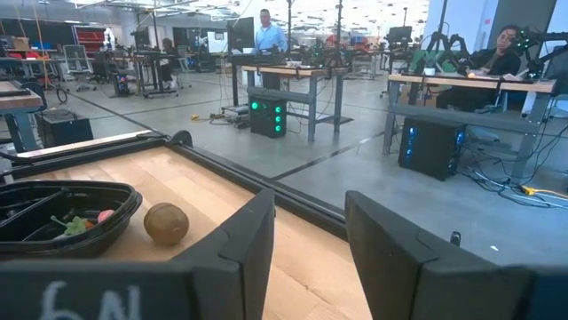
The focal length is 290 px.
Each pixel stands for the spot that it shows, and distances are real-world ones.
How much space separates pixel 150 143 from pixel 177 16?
4869mm

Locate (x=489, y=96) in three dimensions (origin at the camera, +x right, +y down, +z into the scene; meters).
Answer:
(1.743, -0.528, 2.389)

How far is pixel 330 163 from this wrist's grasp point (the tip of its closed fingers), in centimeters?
274.6

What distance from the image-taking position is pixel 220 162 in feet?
2.119

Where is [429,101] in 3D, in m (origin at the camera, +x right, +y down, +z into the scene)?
(1.434, -0.558, 2.774)

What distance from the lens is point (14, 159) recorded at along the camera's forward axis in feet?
2.135

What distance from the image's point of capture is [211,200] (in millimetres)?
510

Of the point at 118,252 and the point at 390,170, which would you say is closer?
the point at 118,252

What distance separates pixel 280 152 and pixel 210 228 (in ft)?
8.607

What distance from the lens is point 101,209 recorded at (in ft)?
1.445

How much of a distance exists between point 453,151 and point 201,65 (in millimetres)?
4291

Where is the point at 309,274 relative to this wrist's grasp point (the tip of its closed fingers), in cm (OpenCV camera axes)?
(2.1, 11.9, 23.2)

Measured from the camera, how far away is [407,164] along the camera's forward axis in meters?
2.741

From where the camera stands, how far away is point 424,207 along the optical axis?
81.76 inches

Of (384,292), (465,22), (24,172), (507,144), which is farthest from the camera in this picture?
(465,22)

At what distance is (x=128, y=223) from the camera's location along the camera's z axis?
1.311ft

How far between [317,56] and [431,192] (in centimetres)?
179.5

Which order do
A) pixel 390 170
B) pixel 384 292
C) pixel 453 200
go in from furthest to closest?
pixel 390 170 > pixel 453 200 > pixel 384 292

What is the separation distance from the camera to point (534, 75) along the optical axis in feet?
6.678

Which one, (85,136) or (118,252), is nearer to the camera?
(118,252)

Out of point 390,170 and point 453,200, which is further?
point 390,170

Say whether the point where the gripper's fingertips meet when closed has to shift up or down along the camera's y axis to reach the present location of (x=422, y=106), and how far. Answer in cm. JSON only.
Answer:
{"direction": "up", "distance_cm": 53.1}

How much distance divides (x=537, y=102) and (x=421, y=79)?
0.964 m

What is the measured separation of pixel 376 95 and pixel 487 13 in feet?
5.856

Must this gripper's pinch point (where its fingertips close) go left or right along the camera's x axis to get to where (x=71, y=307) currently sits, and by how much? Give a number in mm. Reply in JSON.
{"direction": "left", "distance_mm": 37}

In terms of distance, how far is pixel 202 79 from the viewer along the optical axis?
17.133ft

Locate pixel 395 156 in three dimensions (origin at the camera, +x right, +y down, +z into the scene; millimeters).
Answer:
(1195, -24, 3034)
